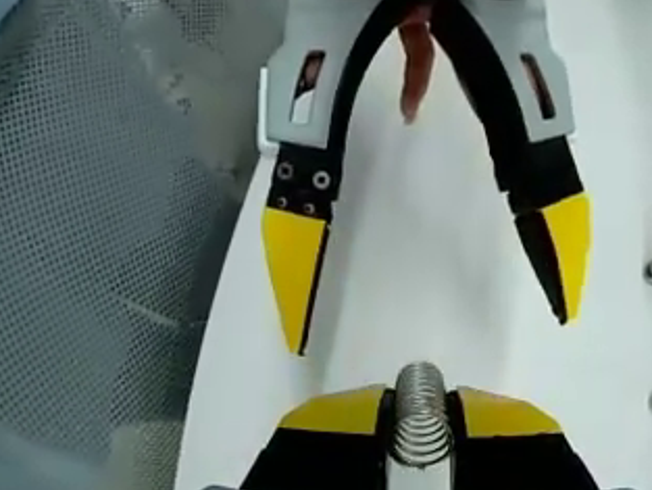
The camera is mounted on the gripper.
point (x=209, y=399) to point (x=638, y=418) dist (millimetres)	245
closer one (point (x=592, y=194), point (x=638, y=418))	point (x=638, y=418)
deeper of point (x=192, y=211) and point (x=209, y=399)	point (x=192, y=211)
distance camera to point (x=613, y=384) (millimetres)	204
